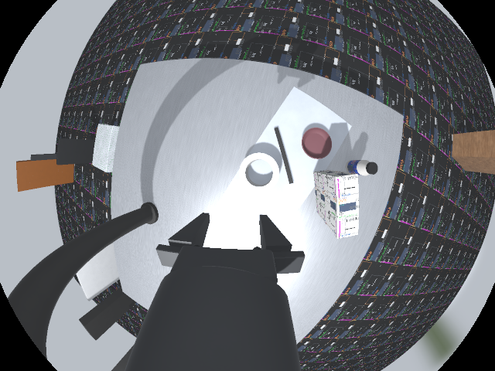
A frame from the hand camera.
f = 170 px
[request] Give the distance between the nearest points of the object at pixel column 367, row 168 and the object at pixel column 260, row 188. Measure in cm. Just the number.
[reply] 21
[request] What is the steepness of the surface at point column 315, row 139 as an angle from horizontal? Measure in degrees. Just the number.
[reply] 0
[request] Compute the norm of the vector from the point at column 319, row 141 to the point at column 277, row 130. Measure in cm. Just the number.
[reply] 13
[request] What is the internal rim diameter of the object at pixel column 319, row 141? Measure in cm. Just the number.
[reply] 9
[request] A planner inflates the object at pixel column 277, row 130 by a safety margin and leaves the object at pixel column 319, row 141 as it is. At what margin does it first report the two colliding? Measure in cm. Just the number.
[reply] 5
